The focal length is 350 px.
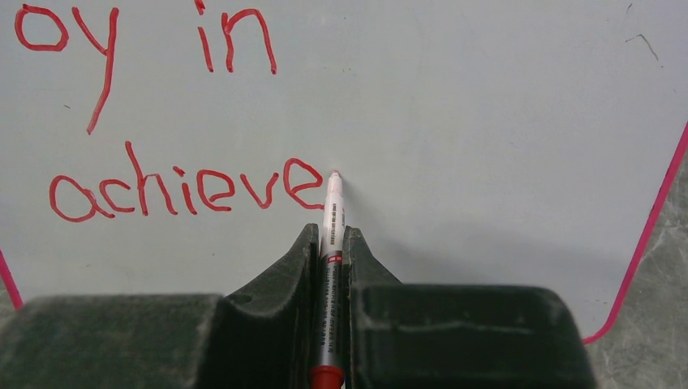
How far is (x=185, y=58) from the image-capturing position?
6.92 inches

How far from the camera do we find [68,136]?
0.619ft

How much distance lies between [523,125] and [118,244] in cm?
24.5

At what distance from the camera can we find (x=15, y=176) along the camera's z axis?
19.5cm

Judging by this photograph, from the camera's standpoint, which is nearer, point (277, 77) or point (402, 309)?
point (402, 309)

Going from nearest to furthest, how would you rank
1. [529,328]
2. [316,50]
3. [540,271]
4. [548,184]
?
1. [529,328]
2. [316,50]
3. [548,184]
4. [540,271]

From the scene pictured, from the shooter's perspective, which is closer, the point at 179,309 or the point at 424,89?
the point at 179,309

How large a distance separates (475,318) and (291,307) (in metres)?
0.049

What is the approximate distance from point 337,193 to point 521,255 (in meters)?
0.123

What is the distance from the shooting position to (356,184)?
19.9 cm

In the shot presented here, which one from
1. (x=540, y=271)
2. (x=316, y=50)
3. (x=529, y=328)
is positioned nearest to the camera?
(x=529, y=328)

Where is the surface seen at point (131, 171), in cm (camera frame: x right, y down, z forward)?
(-12.3, -1.2, 19.7)

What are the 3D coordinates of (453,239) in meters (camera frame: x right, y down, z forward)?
(0.062, 0.028, 0.210)

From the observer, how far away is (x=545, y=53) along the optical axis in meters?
0.173

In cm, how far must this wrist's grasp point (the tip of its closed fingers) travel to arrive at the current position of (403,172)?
6.6

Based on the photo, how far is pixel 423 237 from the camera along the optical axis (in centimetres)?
21.0

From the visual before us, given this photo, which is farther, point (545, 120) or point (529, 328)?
point (545, 120)

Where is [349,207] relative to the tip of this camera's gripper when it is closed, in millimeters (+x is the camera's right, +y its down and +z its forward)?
(5, -10, 55)

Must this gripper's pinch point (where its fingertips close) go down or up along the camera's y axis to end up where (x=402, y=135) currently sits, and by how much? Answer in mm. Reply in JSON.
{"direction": "up", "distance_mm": 49}

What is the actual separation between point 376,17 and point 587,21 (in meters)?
0.102

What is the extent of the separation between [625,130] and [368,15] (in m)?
0.150

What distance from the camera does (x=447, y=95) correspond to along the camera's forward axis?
18.1 centimetres

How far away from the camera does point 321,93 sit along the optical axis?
0.181 metres

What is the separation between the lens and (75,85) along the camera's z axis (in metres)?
0.179

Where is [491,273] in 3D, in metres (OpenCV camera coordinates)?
(0.088, 0.050, 0.219)

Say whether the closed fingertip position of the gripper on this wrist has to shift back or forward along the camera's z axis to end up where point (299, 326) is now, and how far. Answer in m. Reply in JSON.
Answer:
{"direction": "back", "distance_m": 0.067}

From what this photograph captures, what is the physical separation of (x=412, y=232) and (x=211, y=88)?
13.6 cm
